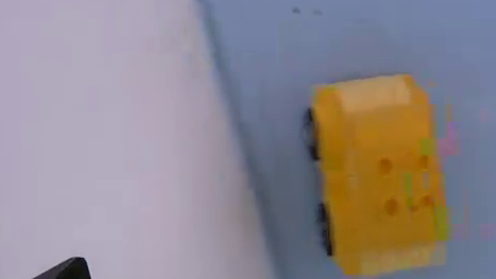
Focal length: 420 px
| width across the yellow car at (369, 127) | 5.7cm. |
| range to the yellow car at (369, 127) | 18.9cm. |
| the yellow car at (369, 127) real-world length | 9.3cm. |
